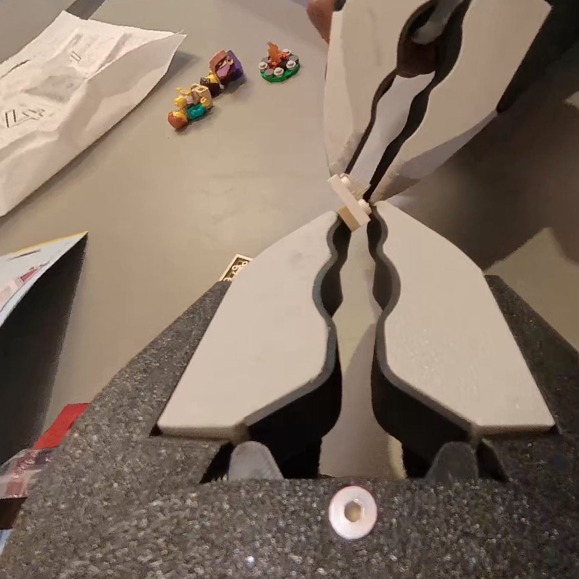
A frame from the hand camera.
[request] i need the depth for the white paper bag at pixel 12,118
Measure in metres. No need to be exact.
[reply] 0.36
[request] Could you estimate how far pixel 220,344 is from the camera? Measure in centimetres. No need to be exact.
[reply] 8
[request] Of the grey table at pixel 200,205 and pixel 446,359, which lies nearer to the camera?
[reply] pixel 446,359
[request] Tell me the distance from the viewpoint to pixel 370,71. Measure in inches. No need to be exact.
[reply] 5
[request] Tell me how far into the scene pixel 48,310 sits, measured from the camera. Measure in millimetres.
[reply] 260
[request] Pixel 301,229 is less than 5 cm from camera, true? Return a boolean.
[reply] False
